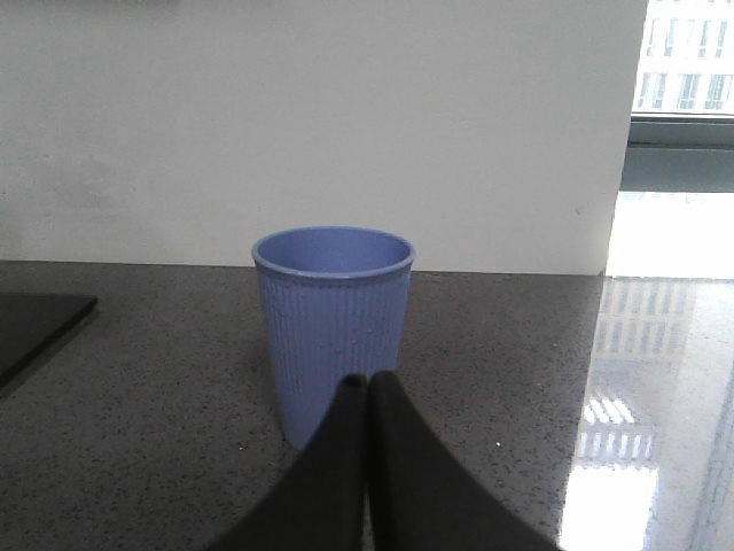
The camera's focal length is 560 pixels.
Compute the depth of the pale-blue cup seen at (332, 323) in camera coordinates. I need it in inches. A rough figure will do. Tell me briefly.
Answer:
I'd say 10 inches.
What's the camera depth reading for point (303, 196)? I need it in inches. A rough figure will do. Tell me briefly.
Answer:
It's roughly 22 inches from the lens.
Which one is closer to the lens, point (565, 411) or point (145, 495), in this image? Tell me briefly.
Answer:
Going with point (145, 495).
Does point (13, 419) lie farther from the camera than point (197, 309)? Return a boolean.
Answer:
False
